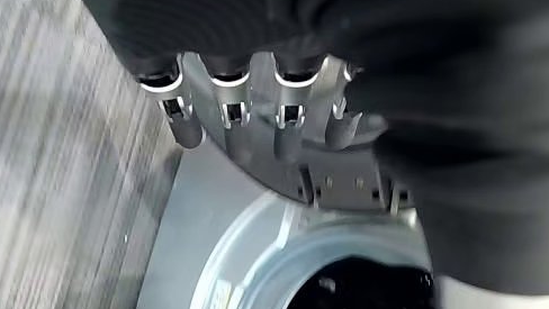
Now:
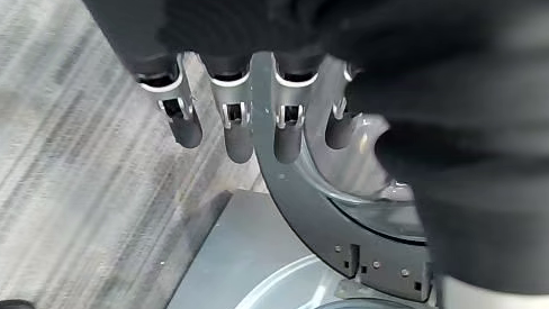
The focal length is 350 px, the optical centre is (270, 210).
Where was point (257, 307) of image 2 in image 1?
[227, 259]
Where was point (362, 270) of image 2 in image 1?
[317, 192]
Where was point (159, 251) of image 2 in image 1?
[118, 226]
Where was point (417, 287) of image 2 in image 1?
[376, 195]
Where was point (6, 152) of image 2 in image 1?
out of view
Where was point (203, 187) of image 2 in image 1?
[149, 148]
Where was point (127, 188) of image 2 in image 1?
[60, 166]
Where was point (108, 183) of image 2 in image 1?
[36, 165]
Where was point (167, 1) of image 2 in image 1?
on the gripper
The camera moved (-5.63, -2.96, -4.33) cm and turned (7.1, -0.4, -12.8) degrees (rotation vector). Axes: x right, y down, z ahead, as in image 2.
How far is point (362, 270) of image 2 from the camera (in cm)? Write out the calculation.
Same point in image 1: (317, 192)
Lens distortion: small
With the camera's turn undone = (317, 192) rotated by (-7.1, 0.4, 12.8) degrees = (318, 246)
Parallax in x = 318 - 362 = -44 px
Pixels from centre = 318 - 270 = 48 px
Depth = (focal length * move right - pixels from centre * move ahead) / parallax = (350 * (-5.63) - 48 * (-4.33)) / (-44) = (-1970.5 - (-207.84)) / (-44) = -1762.66 / (-44) = 40.1 cm
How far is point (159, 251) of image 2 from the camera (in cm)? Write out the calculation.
Same point in image 1: (118, 226)
Lens distortion: small
With the camera's turn undone = (118, 226) rotated by (-7.1, 0.4, 12.8) degrees = (115, 235)
Parallax in x = 115 - 159 = -44 px
Pixels from centre = 115 - 270 = -155 px
Depth = (focal length * move right - pixels from centre * move ahead) / parallax = (350 * (-5.63) - (-155) * (-4.33)) / (-44) = (-1970.5 - 671.15) / (-44) = -2641.65 / (-44) = 60.0 cm
